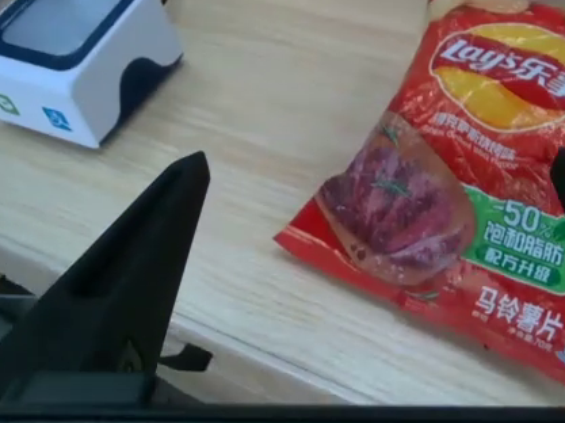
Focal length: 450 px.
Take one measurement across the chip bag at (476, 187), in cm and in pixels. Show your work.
Actual size ≈ 19.1 cm
Endpoints: (437, 321), (532, 1)
Size in the image = √((532 − 437)² + (321 − 1)²) = 334 px
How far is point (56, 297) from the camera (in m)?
0.074
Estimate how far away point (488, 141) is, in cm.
21.8
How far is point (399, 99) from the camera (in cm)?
23.8
